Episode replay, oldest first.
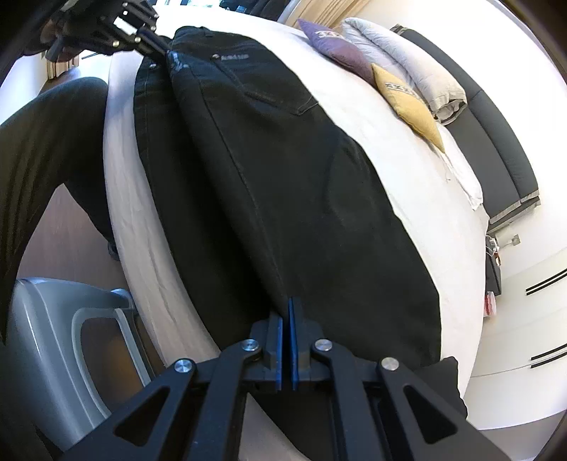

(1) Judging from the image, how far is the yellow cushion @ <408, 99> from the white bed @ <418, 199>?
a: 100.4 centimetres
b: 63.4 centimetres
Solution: b
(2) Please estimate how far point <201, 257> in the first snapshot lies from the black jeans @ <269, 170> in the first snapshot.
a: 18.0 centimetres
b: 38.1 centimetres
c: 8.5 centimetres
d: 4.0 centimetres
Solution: c
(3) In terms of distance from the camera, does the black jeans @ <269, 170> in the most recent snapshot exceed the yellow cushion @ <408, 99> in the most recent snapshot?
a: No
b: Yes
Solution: a
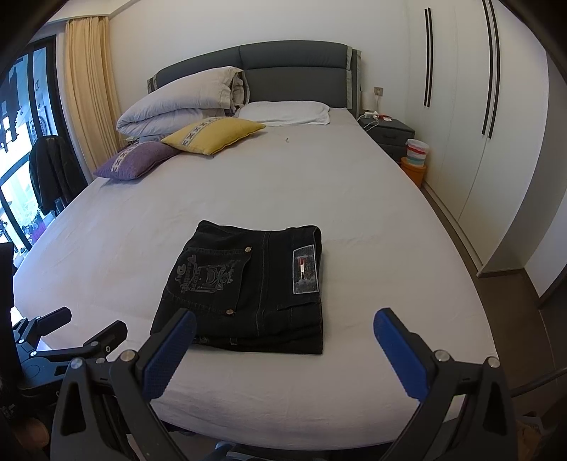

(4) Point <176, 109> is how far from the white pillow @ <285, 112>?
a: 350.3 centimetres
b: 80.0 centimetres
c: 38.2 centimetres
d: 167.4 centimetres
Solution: b
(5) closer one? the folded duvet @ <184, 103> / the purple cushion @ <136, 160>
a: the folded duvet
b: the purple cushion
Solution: b
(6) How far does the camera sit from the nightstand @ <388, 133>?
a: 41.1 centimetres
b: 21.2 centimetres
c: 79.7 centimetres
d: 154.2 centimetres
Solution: d
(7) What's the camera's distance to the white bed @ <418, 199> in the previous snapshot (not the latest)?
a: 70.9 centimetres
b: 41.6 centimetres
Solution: b
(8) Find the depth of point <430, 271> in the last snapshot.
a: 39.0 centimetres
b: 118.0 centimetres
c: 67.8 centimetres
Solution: a
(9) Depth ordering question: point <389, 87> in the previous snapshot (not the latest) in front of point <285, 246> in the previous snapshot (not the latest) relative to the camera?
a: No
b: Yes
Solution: a
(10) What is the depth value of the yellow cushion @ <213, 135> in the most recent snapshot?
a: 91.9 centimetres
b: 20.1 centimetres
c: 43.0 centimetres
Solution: a
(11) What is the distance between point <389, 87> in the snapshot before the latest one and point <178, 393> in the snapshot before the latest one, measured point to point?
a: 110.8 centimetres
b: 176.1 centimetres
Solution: a
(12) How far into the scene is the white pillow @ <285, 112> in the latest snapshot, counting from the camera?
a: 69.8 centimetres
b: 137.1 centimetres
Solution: b
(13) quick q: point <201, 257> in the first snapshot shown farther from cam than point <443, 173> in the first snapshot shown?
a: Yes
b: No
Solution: b
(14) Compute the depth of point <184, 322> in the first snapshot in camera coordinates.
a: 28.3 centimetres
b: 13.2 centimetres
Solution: b
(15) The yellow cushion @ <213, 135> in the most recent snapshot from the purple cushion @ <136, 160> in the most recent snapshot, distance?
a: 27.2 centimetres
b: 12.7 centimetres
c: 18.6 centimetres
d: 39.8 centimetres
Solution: d
